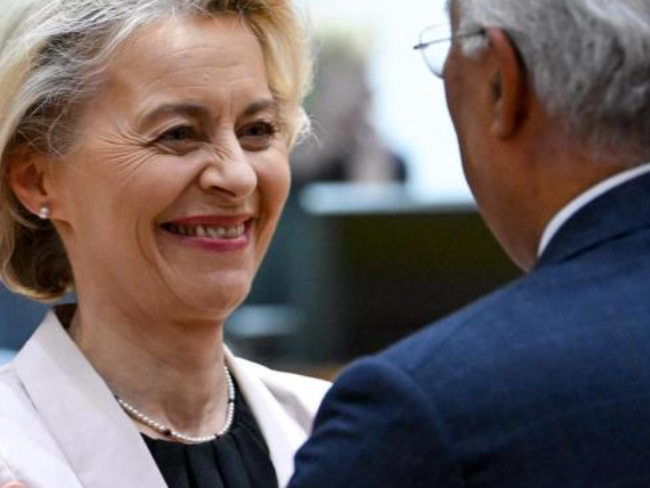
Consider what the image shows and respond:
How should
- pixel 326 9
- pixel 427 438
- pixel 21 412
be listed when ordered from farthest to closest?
pixel 326 9, pixel 21 412, pixel 427 438

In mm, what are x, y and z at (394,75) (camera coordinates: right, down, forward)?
(243, -595, 12845)

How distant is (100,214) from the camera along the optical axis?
4059 mm

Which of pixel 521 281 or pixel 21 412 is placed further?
pixel 21 412

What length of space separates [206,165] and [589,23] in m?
1.27

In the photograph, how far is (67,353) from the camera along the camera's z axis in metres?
3.97

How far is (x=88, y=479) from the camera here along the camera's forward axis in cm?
377

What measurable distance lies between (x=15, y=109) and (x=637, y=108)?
129cm

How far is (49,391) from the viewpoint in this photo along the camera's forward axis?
3899 millimetres

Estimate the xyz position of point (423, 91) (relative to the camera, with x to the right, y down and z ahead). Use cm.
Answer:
(35, -54, 1297)

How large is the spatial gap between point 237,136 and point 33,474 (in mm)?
594

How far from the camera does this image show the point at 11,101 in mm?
4011

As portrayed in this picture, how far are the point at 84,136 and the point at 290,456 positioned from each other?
433 mm

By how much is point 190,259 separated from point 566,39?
1.25m

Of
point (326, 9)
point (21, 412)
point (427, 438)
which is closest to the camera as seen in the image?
point (427, 438)

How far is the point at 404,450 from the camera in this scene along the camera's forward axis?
273cm

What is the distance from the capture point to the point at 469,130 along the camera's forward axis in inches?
120

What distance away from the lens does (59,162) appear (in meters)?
4.08

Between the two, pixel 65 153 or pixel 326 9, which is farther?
pixel 326 9

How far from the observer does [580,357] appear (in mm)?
2757

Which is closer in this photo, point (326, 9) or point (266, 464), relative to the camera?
point (266, 464)

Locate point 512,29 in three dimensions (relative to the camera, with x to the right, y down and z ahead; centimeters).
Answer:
(15, -17, 289)

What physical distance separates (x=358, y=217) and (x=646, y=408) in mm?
6699
